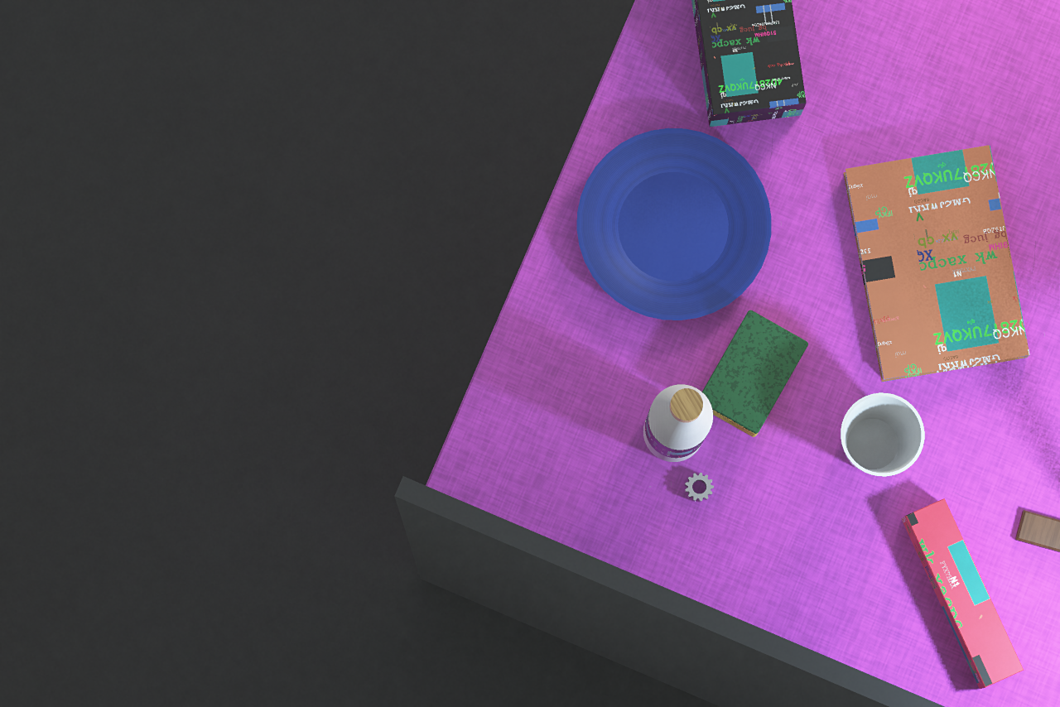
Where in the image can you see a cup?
(882, 435)

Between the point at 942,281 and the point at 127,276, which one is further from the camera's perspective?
the point at 127,276

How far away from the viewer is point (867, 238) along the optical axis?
337.4 centimetres

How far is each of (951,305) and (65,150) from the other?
141.2 centimetres

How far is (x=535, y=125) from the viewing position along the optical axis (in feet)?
14.262

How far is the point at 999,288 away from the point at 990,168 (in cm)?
12.0

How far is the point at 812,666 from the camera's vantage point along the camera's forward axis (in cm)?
311.4

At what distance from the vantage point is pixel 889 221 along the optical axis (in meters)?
3.376

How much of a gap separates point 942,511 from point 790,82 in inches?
17.49

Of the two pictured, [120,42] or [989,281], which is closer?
[989,281]

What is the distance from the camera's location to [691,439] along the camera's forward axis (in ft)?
10.546

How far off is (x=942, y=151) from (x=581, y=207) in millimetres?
366

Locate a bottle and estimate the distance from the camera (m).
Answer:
(677, 423), 3.172 m

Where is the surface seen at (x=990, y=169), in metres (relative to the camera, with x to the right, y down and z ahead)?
(0.455, -0.182, 3.384)

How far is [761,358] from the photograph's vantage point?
334.0 centimetres

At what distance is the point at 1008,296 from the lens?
3.368 m

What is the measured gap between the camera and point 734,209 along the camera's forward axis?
339.0cm

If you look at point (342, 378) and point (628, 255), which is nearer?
point (628, 255)

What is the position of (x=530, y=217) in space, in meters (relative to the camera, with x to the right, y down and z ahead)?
(0.001, -0.172, 4.331)
